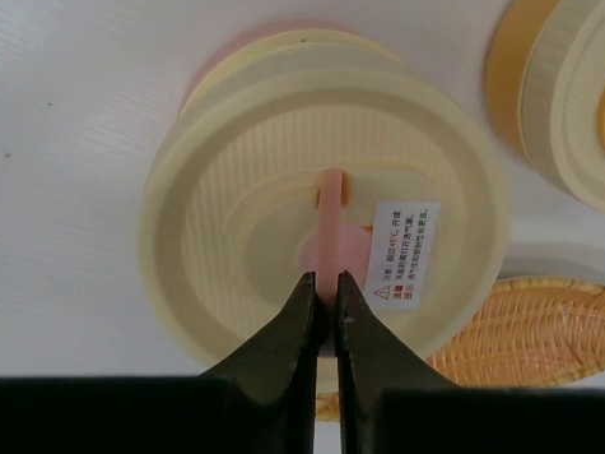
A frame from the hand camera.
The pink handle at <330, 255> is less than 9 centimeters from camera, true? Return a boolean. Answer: False
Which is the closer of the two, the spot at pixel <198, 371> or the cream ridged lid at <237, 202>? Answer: The cream ridged lid at <237, 202>, by the look of it.
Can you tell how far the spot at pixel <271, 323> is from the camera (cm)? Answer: That's 10.6 centimeters.
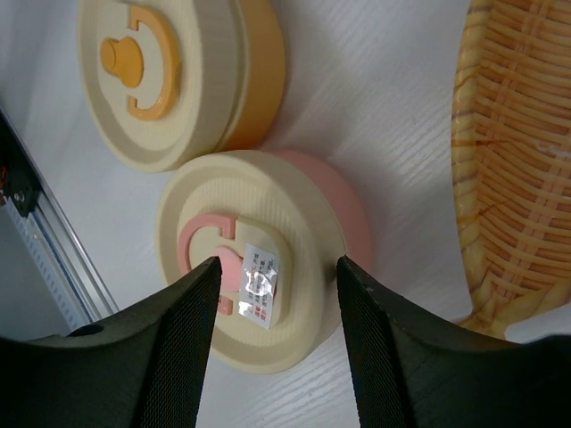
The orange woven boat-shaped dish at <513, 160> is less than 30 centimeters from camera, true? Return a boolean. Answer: True
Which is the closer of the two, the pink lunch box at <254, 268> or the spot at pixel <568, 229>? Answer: The spot at pixel <568, 229>, by the look of it.
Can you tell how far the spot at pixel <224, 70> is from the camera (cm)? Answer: That's 16.8 centimeters.
